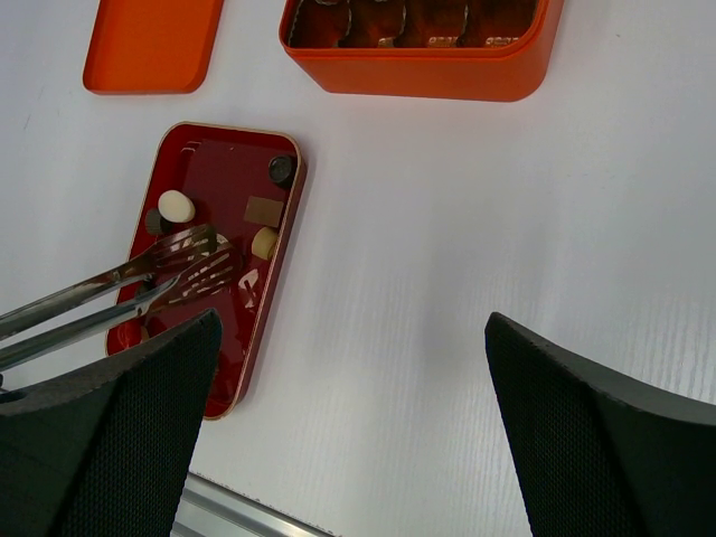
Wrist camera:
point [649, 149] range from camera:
10 inches.
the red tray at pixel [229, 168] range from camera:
16 inches.
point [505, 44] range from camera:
12 inches.
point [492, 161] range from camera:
12 inches.
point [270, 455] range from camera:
13 inches.
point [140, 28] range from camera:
19 inches.
